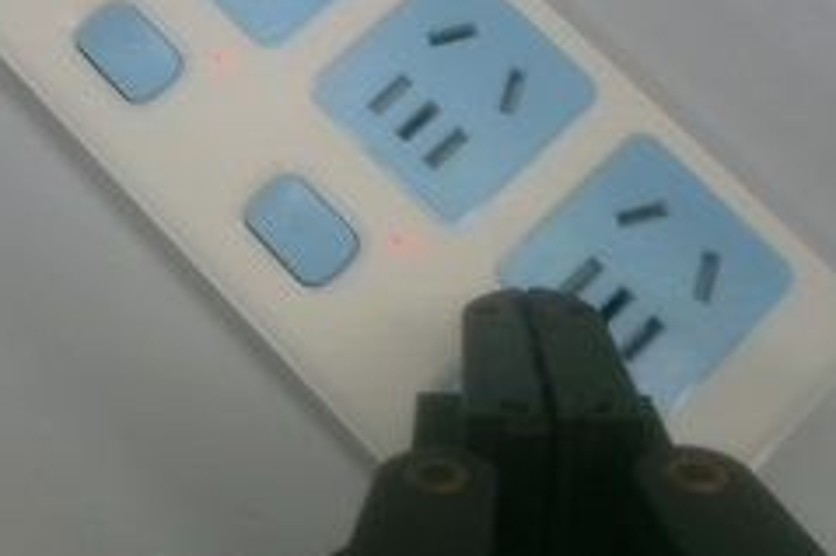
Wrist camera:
> What's the grasp width for the blue push button at column 127, row 47?
approx. 1.1 cm
